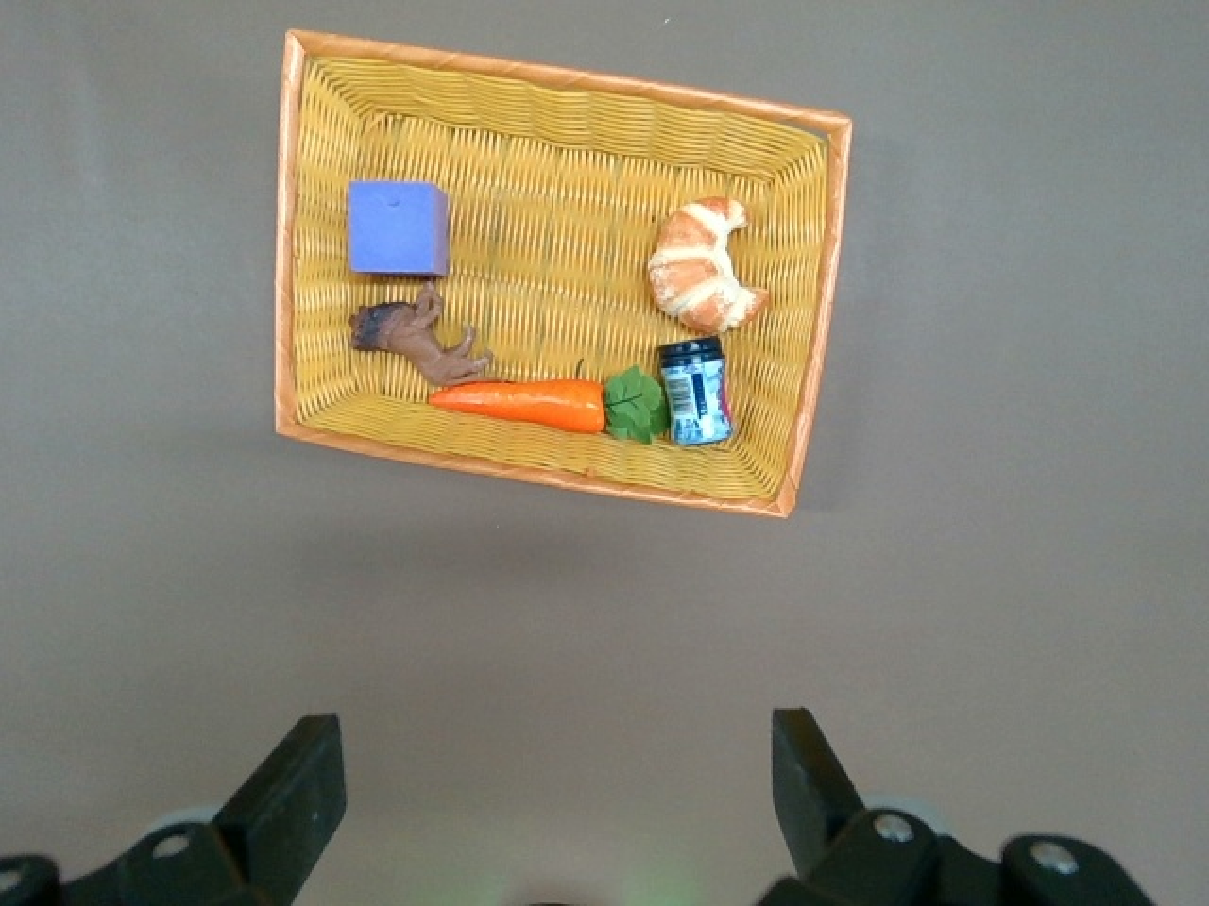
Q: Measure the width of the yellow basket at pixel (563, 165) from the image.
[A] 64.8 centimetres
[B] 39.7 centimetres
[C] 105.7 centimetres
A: B
